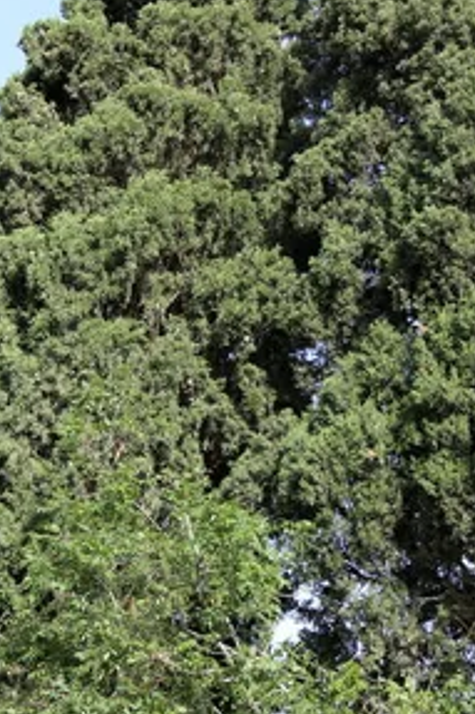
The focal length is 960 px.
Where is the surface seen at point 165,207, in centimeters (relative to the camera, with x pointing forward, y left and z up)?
(825, 61, 125)

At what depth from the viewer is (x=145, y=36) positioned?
9.80 metres

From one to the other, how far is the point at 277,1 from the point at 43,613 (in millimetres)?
7510

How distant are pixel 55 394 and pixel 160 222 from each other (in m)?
1.84

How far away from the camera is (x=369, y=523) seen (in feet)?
20.2

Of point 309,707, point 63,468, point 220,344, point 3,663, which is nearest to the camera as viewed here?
point 309,707

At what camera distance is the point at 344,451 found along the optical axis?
6401 millimetres

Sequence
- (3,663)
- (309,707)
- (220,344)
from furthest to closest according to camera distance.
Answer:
(220,344) → (3,663) → (309,707)

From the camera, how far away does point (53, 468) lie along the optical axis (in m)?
6.87

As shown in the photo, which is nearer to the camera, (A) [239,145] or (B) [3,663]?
(B) [3,663]

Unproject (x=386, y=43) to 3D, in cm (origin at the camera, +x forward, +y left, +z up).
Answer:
(815, -125, 260)

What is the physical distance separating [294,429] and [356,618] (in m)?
1.47

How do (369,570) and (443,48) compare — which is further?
(443,48)

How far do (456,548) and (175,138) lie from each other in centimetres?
476

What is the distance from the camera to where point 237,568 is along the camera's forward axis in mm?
4963

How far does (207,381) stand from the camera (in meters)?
7.86

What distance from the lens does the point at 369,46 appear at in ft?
26.9

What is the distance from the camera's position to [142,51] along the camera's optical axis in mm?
9621

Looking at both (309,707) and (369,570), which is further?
(369,570)

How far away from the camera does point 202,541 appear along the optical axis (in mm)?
4941

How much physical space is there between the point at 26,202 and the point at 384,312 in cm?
330

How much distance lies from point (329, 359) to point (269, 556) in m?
2.70

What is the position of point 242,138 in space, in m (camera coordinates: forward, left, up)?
(9.36, -0.05, 2.09)
